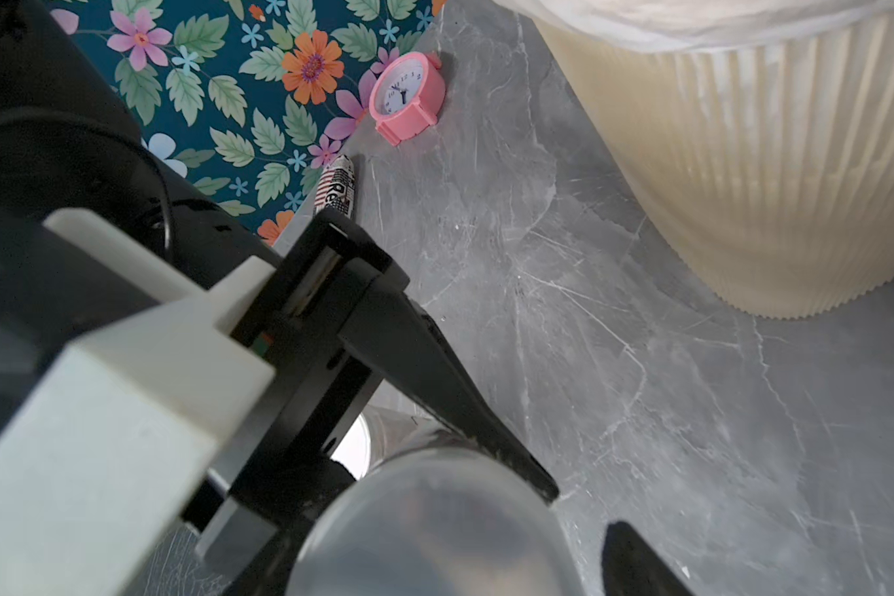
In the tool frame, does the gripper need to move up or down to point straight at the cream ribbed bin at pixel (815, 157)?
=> up
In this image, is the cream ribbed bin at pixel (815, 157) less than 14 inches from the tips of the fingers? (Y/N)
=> Y
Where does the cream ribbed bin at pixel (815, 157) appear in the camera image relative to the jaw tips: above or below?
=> above
